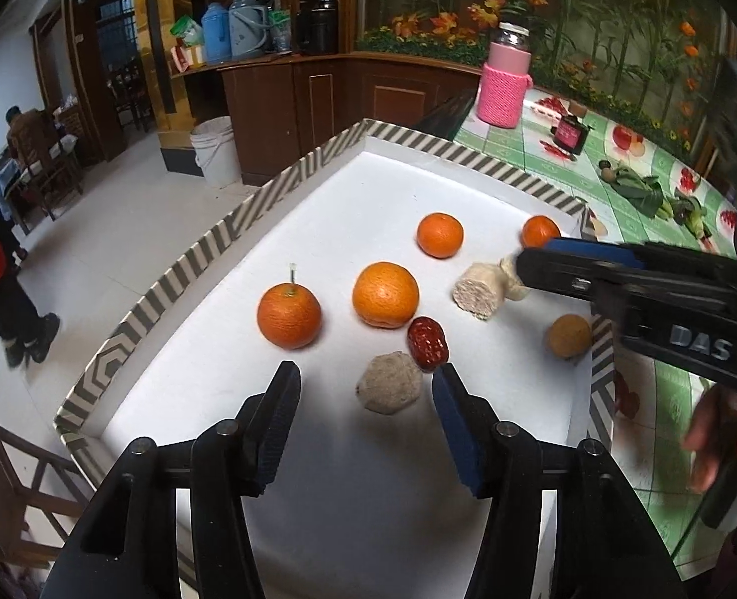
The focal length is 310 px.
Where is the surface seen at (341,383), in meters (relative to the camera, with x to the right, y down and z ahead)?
(-0.013, 0.040, 0.143)

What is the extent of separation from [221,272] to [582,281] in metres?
0.184

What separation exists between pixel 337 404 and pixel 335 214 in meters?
0.136

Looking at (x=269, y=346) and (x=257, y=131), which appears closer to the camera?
(x=269, y=346)

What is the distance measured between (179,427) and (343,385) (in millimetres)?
85

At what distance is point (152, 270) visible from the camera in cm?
119.1

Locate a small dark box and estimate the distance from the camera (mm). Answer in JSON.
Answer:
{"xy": [571, 134], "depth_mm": 375}

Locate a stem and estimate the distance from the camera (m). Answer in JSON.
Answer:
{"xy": [293, 274], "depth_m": 0.179}

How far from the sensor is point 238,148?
1.422 meters

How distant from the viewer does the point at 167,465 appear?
63 millimetres

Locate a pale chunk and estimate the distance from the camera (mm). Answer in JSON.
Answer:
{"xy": [478, 290], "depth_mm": 159}

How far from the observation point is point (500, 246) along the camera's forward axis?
21.5cm

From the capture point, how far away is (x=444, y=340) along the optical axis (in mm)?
148

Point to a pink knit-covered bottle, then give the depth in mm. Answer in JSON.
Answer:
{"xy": [503, 90], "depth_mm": 367}

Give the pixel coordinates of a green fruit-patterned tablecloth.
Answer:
[668,181]

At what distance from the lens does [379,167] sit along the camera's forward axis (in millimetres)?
265

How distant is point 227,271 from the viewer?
0.561 ft

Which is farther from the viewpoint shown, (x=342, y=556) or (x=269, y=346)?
(x=269, y=346)

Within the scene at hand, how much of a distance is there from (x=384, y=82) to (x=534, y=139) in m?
0.989

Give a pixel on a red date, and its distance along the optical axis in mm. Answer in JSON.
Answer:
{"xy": [427, 343], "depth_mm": 144}

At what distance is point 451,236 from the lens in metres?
0.186

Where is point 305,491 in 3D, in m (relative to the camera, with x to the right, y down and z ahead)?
(-0.027, 0.082, 0.111)

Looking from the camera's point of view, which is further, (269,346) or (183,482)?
(269,346)
